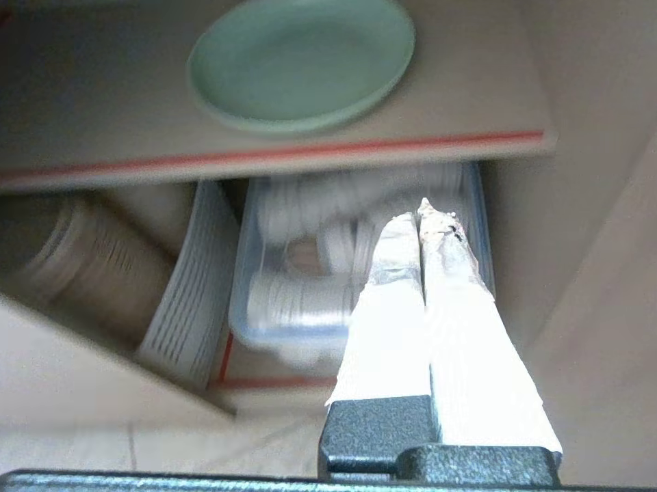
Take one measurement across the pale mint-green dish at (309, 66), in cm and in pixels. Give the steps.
Physical size ≈ 20.2 cm
Opposite edges: (187, 66), (406, 66)
Size in the image = 406 − 187 = 219 px
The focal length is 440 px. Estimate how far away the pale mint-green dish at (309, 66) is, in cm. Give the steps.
Depth = focal length × physical size ÷ size in the image = 440 × 20.2 ÷ 219 = 40.6 cm
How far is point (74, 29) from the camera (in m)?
0.486
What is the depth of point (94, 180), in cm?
38.2
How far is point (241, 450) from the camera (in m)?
0.719
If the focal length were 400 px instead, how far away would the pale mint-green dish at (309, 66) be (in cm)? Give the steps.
Depth = focal length × physical size ÷ size in the image = 400 × 20.2 ÷ 219 = 36.9 cm
